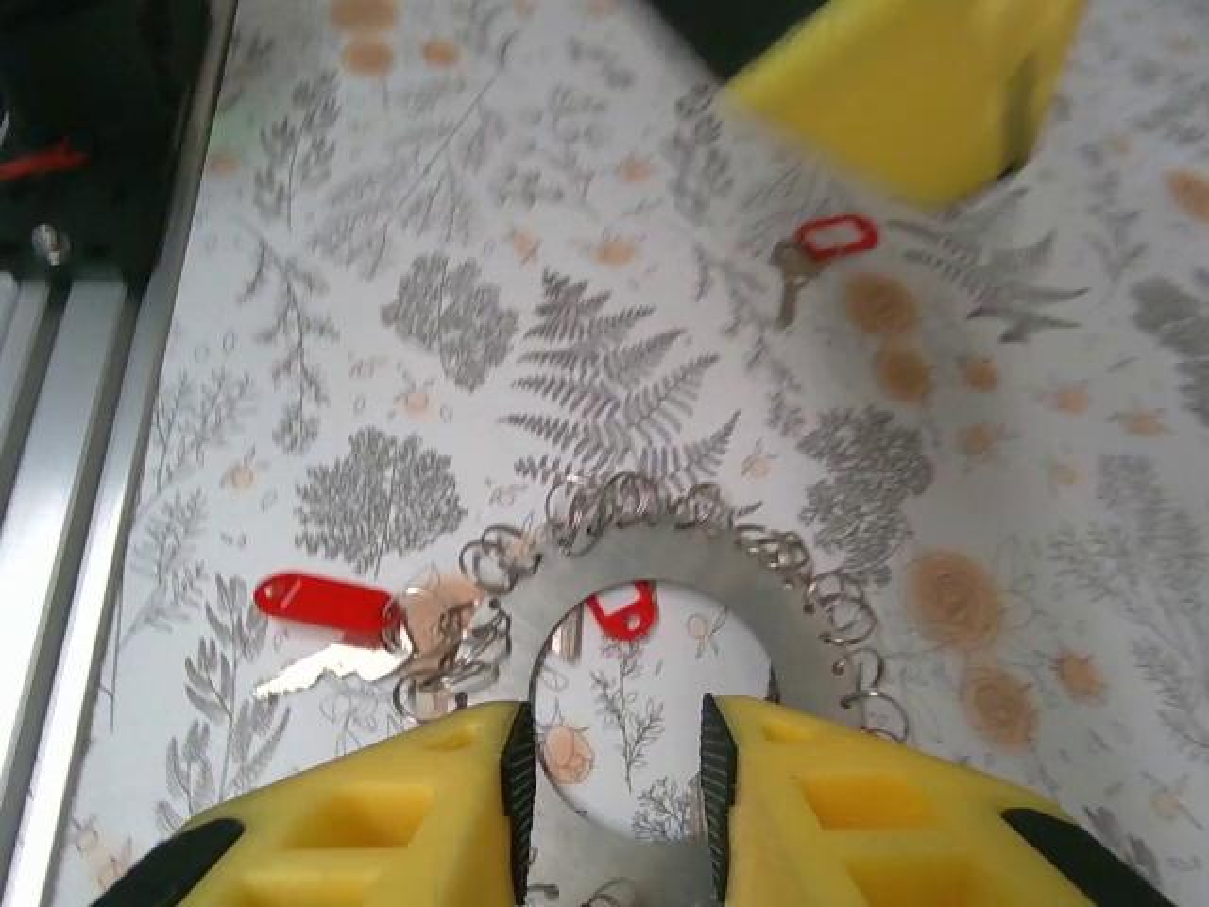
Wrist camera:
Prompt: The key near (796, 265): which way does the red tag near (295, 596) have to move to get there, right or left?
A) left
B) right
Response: B

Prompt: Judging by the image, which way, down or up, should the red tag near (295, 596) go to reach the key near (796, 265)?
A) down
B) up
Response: B

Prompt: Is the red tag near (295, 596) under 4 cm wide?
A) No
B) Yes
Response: B

